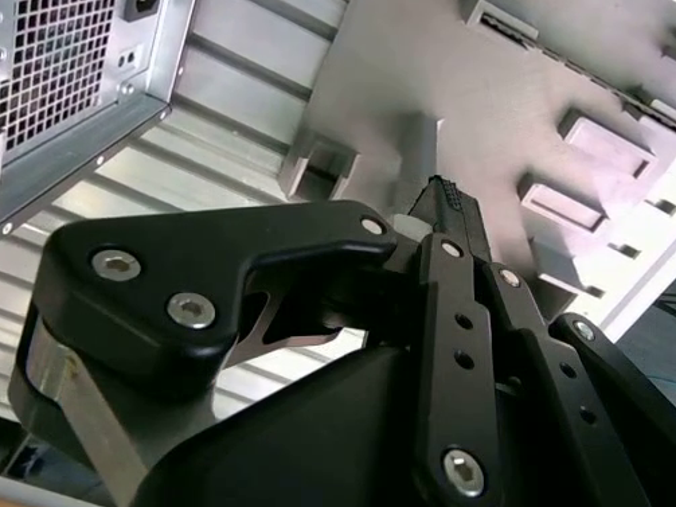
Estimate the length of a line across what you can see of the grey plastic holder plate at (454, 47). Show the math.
Physical size: about 21.5 cm
Edge pixels: (345, 19), (673, 157)
Size in pixels = sqrt((673 - 345)^2 + (157 - 19)^2) = 356 px
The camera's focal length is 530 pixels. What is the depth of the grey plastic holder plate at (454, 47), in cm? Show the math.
Distance from the camera = focal length * physical size / size in pixels = 530 * 21.5 / 356 = 32.0 cm
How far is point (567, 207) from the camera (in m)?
0.340
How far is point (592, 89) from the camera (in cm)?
30.9
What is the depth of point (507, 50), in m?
0.300
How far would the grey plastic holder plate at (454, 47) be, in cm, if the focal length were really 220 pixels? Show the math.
Distance from the camera = focal length * physical size / size in pixels = 220 * 21.5 / 356 = 13.3 cm
